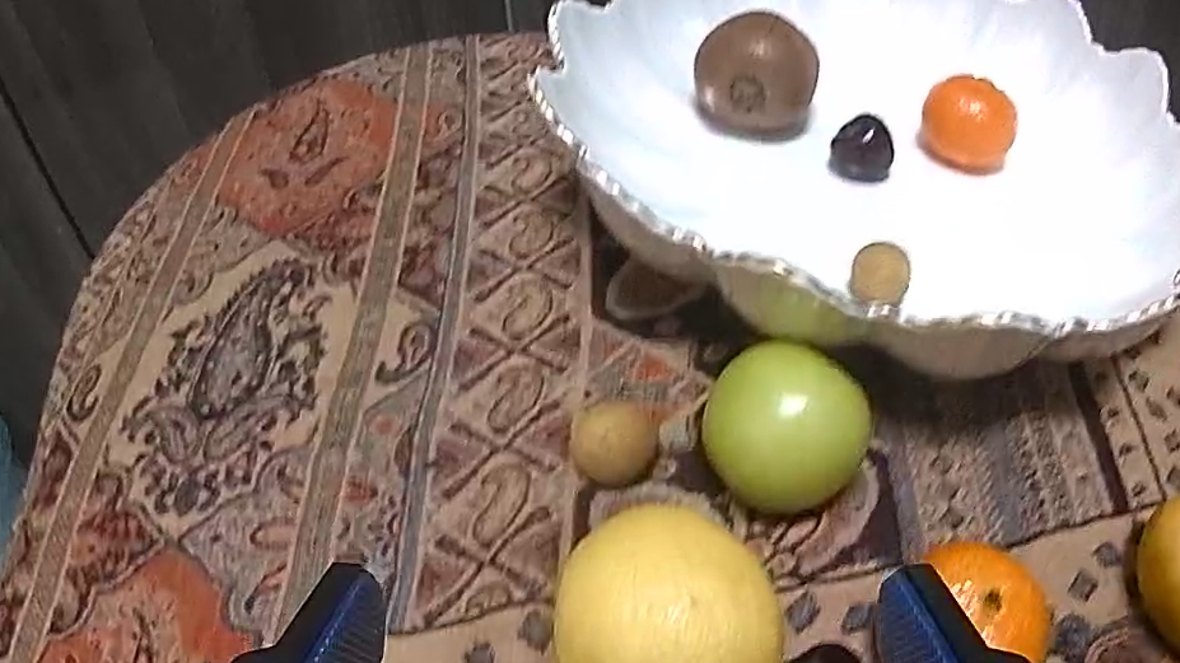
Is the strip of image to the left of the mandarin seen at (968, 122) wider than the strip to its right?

yes

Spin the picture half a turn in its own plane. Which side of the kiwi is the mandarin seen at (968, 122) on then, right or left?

left

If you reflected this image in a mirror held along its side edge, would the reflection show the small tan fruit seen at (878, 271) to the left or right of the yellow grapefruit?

left

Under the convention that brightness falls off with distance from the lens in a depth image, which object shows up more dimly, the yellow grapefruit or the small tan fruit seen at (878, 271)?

the small tan fruit

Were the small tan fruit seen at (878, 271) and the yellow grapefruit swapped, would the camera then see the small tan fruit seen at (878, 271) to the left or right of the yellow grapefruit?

left

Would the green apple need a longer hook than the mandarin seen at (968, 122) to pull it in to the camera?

no

